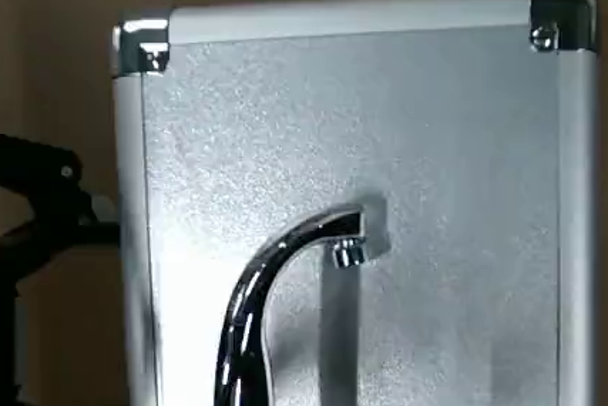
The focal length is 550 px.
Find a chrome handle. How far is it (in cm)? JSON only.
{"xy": [242, 393], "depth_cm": 15.1}
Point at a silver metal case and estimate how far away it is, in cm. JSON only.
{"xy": [439, 111], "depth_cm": 17.3}
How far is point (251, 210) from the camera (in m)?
0.181
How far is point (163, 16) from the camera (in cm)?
17.8
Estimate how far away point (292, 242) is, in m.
0.165
